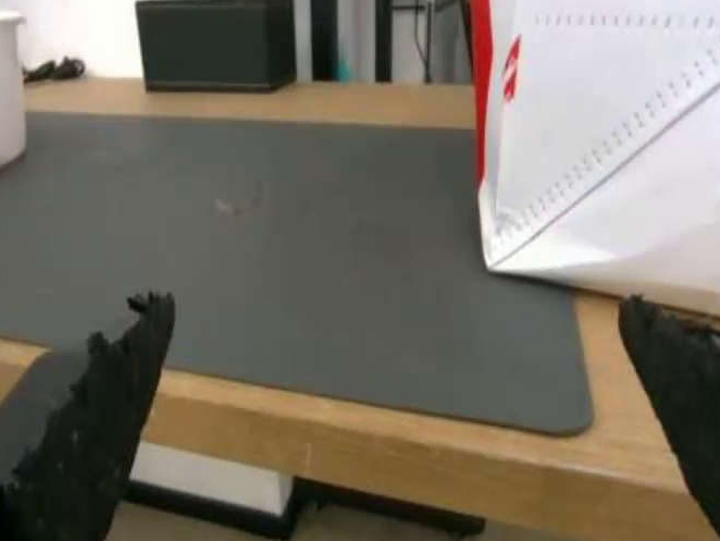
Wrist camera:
Operator: Need to know the nearer one: the surface at (669,77) or the surface at (695,414).
Robot: The surface at (695,414).
Operator: Okay, the surface at (537,361) versus the surface at (275,506): which one's closer to the camera?
Robot: The surface at (537,361).
Operator: Estimate how far from the lens the surface at (285,377) is. I need it in cm.
Robot: 21.5 centimeters.
Operator: Relative to the camera, is the surface at (357,442) nearer than the surface at (8,68)? Reply YES or NO.
Robot: YES.
